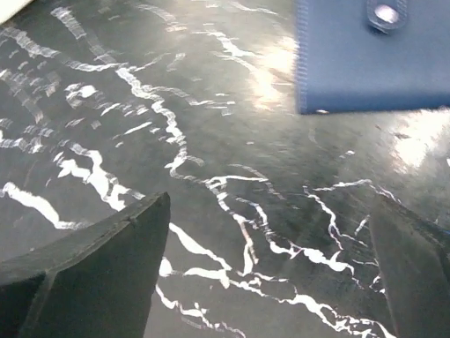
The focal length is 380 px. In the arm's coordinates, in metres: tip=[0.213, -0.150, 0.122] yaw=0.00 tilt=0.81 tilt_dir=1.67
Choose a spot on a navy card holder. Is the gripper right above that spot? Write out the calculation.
Navy card holder: pixel (387, 26)
Where the gripper would land: (286, 171)
Gap right in the picture ≈ 0.059 m
Gap up in the picture ≈ 0.086 m
Picture right, in the arm's axes = (cos(yaw), sin(yaw)) = (cos(0.00), sin(0.00)) = (1.000, 0.000)
Picture up, in the arm's axes = (-sin(yaw), cos(yaw)) = (0.000, 1.000)
Move = gap right · picture right + gap up · picture up = 0.059 · (1.000, 0.000) + 0.086 · (0.000, 1.000) = (0.059, 0.086) m
Target = tip + move = (0.213, -0.150) + (0.059, 0.086) = (0.272, -0.064) m
Length of the move = √(0.059² + 0.086²) = 0.104 m
Lined up (within 0.02 m)? 0.104 ≥ 0.02, so no
